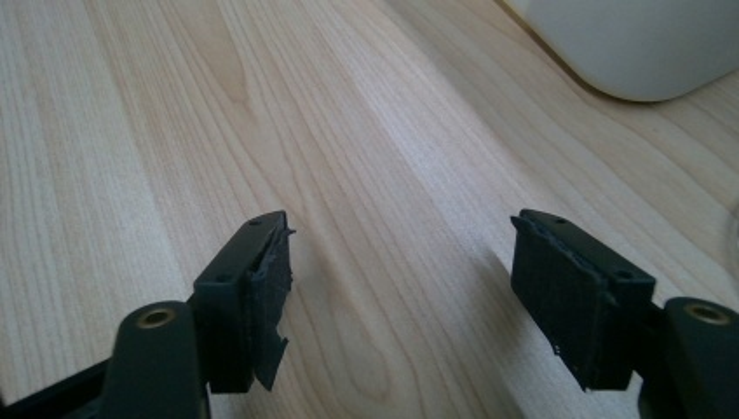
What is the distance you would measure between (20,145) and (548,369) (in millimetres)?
179

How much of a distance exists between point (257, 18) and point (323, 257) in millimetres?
107

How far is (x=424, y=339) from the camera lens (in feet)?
0.327

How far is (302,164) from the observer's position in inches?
4.86

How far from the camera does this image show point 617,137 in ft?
0.418

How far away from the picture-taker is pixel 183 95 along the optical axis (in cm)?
13.7

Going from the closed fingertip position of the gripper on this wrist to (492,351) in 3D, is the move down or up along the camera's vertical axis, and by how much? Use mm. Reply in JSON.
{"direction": "down", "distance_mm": 31}

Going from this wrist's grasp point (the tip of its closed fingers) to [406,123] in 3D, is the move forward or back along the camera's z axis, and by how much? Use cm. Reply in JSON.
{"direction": "forward", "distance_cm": 1.8}

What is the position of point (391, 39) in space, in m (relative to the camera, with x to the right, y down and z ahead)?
(0.009, -0.067, 0.149)

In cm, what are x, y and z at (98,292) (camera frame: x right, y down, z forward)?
(-7.6, 2.3, 10.6)

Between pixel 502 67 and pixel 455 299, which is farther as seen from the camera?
pixel 502 67

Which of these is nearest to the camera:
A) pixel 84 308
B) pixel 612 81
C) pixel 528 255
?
pixel 528 255

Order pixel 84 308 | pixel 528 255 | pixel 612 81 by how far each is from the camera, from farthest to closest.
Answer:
pixel 612 81
pixel 84 308
pixel 528 255

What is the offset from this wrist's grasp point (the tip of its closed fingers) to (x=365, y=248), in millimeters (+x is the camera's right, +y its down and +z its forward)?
(-10, 5, -2)

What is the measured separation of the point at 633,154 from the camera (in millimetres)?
124

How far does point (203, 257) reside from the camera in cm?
11.0

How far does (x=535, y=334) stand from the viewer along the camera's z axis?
3.94 inches

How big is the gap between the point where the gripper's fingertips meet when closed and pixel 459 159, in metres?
0.033

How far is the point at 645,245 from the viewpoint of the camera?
0.363 ft

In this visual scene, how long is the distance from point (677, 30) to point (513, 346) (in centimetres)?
9.7

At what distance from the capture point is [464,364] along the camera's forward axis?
9.7 centimetres

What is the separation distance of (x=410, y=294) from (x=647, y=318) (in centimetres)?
5.5

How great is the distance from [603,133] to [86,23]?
0.204 metres

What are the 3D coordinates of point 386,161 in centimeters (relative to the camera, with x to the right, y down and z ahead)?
(0.6, -1.6, 12.4)

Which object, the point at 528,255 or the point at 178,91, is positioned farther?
the point at 178,91

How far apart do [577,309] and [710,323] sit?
18 millimetres

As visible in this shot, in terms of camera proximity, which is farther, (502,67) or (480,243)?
(502,67)
